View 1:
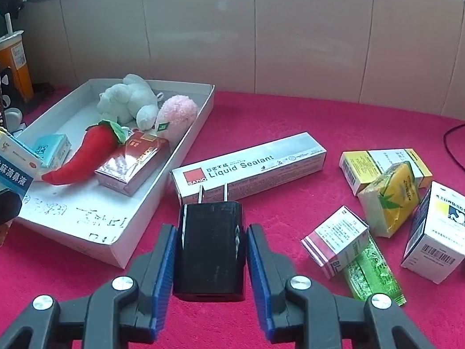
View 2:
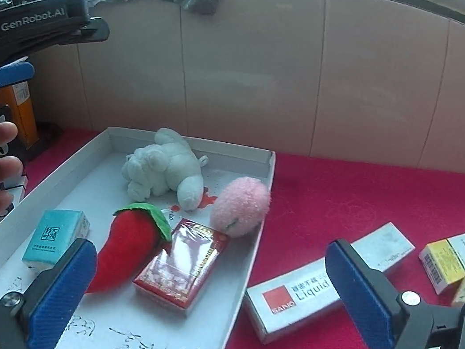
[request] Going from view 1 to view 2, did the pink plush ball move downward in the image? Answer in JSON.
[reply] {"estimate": "yes"}
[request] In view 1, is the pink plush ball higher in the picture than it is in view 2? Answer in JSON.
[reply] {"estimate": "yes"}
